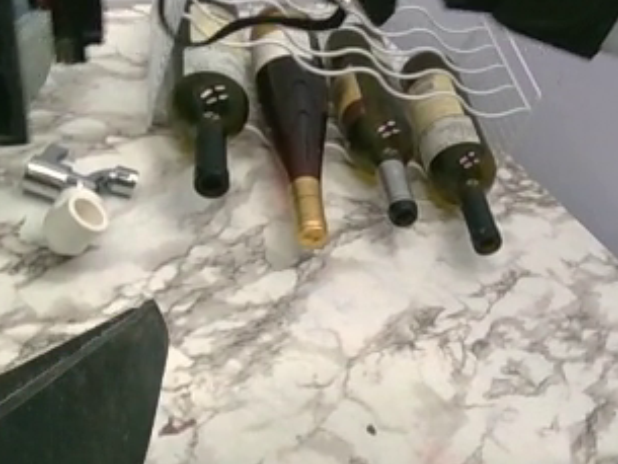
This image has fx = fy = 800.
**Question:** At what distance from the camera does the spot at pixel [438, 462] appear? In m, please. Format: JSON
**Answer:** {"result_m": 0.609}

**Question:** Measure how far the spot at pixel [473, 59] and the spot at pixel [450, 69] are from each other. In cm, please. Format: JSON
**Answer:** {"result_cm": 14.0}

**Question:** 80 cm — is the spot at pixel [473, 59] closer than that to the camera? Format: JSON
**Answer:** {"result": false}

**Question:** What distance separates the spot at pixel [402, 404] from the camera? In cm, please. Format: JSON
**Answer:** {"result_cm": 64.0}

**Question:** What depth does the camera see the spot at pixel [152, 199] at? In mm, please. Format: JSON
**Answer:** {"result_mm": 714}

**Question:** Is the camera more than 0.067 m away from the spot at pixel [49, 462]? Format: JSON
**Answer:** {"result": true}

